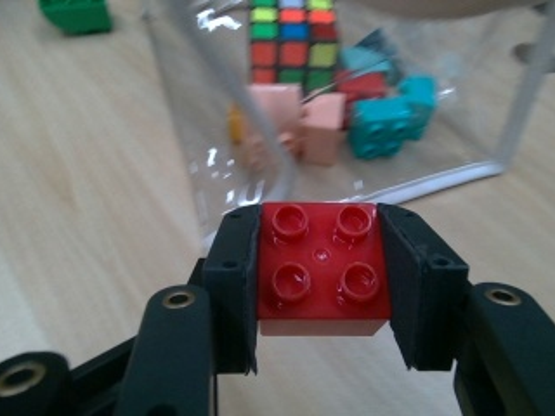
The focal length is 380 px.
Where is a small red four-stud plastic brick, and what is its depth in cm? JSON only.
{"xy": [321, 281], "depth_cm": 9.2}
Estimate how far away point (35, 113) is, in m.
0.25
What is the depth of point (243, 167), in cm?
23.6
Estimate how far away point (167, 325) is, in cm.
6.1
